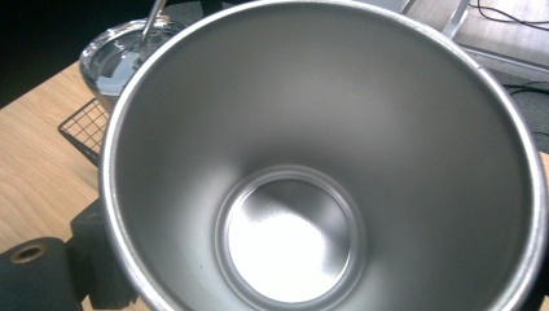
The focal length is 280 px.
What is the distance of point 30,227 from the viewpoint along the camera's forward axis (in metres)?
0.31

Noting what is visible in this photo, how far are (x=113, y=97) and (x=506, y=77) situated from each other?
5.642 ft

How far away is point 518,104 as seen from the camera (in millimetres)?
1247

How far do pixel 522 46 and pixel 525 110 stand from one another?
459mm

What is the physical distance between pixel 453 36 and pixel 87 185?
5.852 ft

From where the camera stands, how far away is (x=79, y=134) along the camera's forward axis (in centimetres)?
38.9

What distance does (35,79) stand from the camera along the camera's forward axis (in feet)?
2.08

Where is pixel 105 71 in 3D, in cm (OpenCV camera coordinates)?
(-11.9, -5.9, 19.8)

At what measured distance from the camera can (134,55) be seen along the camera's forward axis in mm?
212

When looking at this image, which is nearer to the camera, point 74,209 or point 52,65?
point 74,209

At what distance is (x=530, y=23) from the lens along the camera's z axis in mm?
1536

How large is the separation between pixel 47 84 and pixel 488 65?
1.75 m

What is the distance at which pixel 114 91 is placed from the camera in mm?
186

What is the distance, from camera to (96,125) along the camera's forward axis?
39.5 cm

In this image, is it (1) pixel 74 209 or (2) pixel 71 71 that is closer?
(1) pixel 74 209

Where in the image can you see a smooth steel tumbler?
(310, 169)

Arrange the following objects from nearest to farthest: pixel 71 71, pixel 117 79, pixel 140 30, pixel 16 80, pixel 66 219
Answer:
pixel 117 79
pixel 140 30
pixel 66 219
pixel 71 71
pixel 16 80

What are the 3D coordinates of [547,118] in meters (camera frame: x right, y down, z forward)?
(1.164, -0.156, 1.194)
